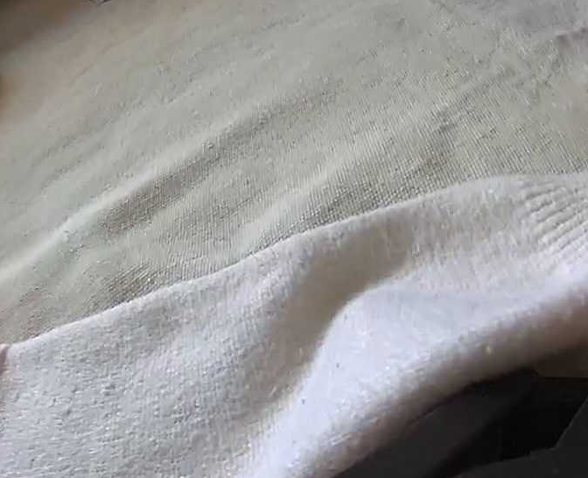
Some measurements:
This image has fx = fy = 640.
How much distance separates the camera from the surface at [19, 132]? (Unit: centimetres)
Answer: 31.8 cm
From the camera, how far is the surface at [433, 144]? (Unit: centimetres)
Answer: 19.7 cm
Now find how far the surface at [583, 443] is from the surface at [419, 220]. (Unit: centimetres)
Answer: 9.5 cm
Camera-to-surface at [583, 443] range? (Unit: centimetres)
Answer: 7.5 cm
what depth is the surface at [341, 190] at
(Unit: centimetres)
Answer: 19.6 cm
